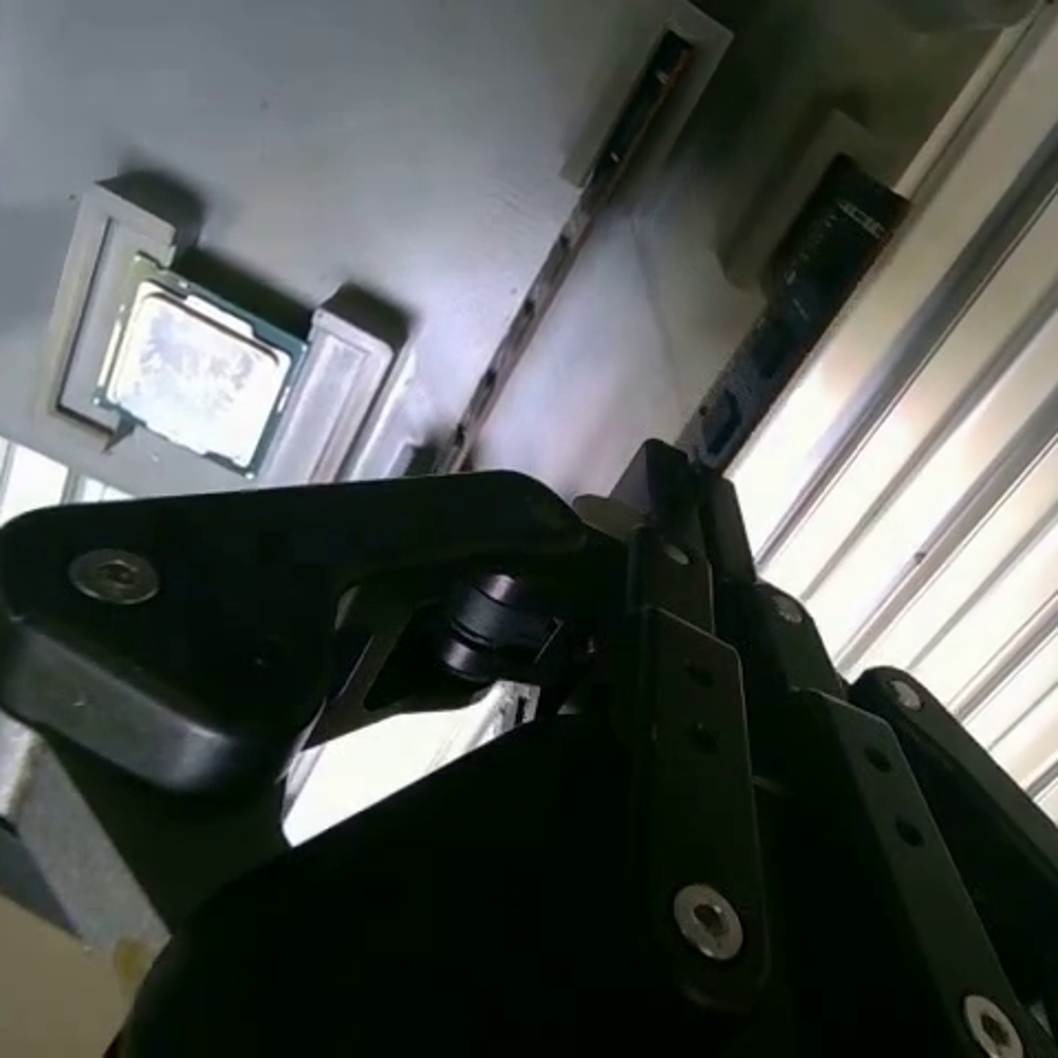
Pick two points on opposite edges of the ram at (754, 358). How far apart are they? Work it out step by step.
Physical size ≈ 5.5 cm
Opposite edges: (690, 455), (874, 180)
Size in the image = √((874 - 690)² + (455 - 180)²) = 331 px
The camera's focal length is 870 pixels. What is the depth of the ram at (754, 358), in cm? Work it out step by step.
Depth = focal length × physical size / size in the image = 870 × 5.5 / 331 = 14.5 cm
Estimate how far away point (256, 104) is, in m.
0.169
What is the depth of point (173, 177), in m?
0.175
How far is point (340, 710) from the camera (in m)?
0.090
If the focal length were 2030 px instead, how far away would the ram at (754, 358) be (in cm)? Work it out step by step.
Depth = focal length × physical size / size in the image = 2030 × 5.5 / 331 = 33.7 cm
